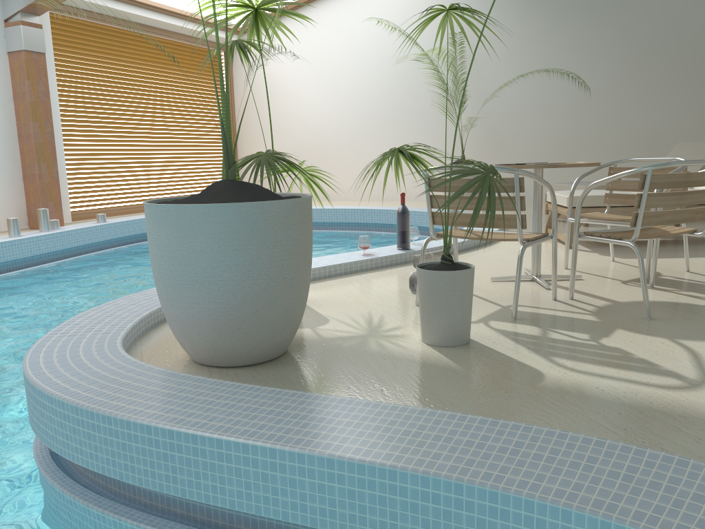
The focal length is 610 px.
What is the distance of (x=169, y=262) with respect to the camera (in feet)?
7.29

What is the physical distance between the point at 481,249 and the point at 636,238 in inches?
86.9

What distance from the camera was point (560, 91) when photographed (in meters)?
9.52

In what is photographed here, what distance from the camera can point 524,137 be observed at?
9.87m

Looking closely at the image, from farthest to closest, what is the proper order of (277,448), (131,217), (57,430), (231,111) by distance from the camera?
(231,111)
(131,217)
(57,430)
(277,448)

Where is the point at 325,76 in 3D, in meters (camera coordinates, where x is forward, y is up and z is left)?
(11.17, 3.44, 0.50)

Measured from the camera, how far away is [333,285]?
12.6 feet

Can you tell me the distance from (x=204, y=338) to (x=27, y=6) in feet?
22.6

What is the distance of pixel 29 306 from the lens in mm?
4654

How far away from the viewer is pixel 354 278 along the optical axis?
4.05 m

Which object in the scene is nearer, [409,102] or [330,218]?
[330,218]

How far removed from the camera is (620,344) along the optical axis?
2511mm

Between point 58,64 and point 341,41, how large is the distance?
4.71m

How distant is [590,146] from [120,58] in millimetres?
7524

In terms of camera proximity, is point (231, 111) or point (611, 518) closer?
point (611, 518)

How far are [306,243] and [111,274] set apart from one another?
164 inches

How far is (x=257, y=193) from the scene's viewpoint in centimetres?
232

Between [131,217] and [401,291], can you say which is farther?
[131,217]

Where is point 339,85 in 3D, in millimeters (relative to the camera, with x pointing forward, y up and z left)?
(11080, 3242, 231)

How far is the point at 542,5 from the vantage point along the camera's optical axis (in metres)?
9.42

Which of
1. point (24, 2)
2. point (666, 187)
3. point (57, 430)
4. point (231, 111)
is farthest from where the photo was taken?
point (231, 111)

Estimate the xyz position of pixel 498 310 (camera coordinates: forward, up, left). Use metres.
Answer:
(3.12, -0.23, -0.75)

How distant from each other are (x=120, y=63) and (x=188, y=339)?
8858 millimetres
